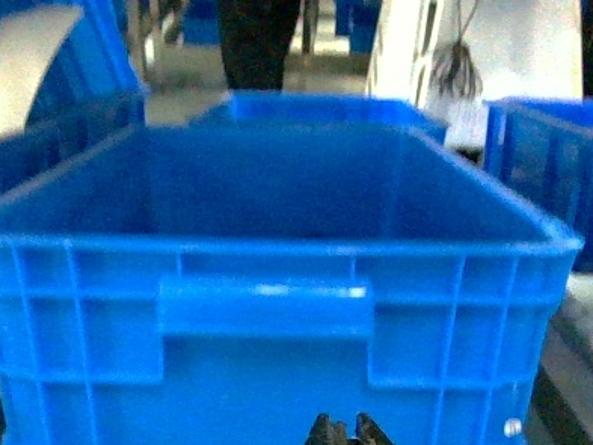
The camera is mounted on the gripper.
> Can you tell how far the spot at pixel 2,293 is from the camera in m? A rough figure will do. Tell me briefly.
Somewhere near 0.30 meters.
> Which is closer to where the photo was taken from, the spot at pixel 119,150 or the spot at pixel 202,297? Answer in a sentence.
The spot at pixel 202,297 is in front.
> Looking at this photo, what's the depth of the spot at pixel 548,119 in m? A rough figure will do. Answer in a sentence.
I'd estimate 0.86 meters.
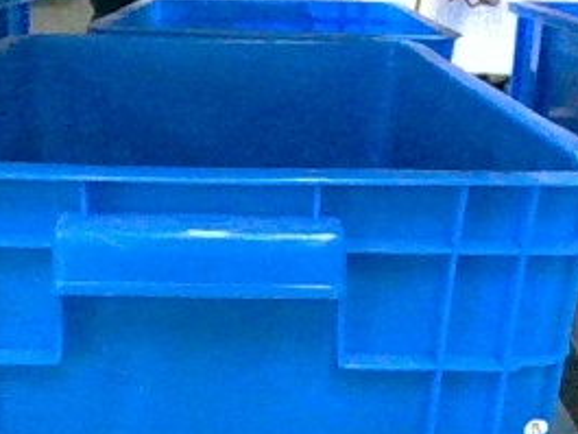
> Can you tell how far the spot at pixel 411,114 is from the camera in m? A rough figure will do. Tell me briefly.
Somewhere near 0.68 meters.
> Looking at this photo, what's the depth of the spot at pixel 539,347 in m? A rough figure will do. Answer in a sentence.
I'd estimate 0.35 meters.
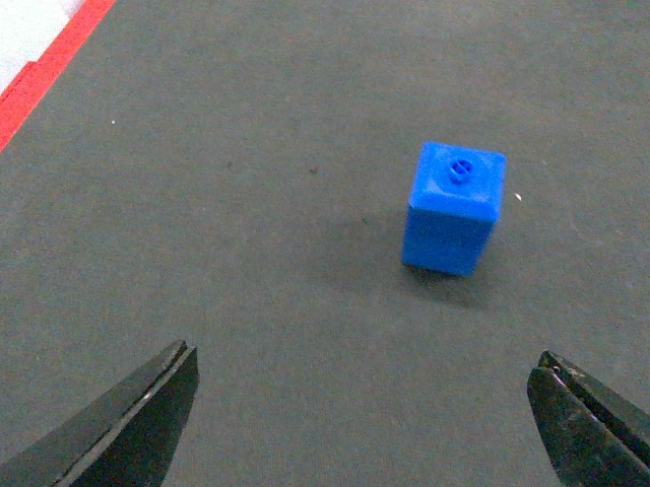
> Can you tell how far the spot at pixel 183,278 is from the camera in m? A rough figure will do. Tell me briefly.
Somewhere near 0.29 meters.
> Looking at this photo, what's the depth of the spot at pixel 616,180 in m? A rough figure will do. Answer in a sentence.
I'd estimate 0.30 meters.
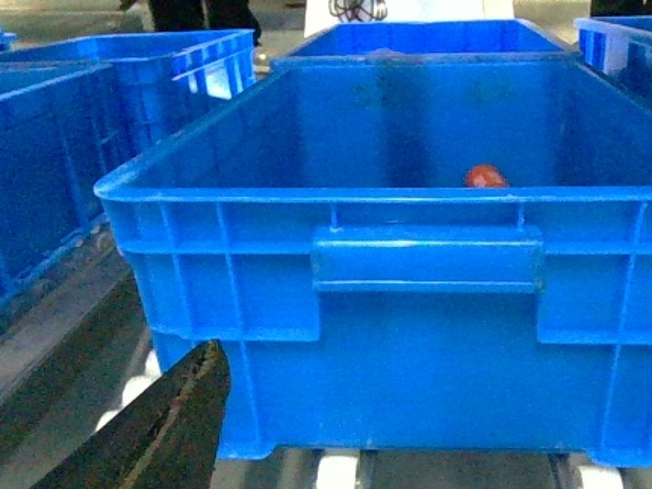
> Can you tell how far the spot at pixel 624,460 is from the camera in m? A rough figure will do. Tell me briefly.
Somewhere near 0.30 meters.
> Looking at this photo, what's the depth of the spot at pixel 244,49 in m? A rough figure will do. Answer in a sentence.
I'd estimate 1.06 meters.
